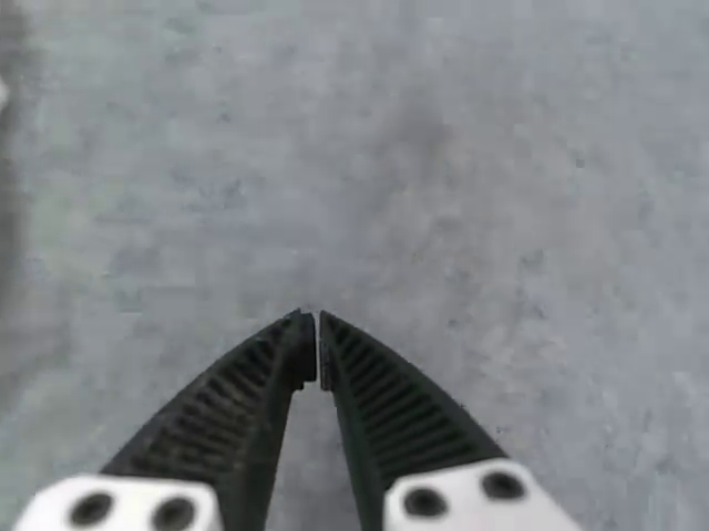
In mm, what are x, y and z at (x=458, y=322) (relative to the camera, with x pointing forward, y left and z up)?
(172, -37, -22)

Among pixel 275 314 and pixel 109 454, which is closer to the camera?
pixel 109 454

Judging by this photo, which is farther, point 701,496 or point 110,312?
point 701,496

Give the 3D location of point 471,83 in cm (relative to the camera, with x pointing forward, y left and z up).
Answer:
(19.9, -4.8, 6.9)

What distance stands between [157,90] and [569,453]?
0.18 metres

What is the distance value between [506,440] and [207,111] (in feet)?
0.48

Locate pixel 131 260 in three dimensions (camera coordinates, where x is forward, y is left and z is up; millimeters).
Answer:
(144, 62, 0)

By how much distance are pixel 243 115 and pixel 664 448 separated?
0.628 ft

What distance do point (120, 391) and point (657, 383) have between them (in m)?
0.19

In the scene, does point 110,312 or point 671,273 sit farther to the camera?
point 671,273

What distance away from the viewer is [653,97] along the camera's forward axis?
0.23 metres

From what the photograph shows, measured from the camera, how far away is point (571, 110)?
8.35 inches

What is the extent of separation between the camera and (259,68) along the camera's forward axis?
0.562ft

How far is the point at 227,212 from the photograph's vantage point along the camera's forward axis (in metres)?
0.16

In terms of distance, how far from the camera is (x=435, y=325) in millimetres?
169

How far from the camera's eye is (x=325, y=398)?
0.15m

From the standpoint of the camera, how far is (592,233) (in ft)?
0.65

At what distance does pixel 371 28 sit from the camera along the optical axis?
0.19m

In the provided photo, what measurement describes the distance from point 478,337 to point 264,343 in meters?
0.08

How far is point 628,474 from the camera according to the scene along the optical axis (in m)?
0.18

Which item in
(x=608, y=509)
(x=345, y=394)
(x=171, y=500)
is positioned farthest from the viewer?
(x=608, y=509)

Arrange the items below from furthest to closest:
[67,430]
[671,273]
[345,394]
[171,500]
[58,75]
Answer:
[671,273] > [58,75] > [67,430] > [345,394] > [171,500]

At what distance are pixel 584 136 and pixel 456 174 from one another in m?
0.07
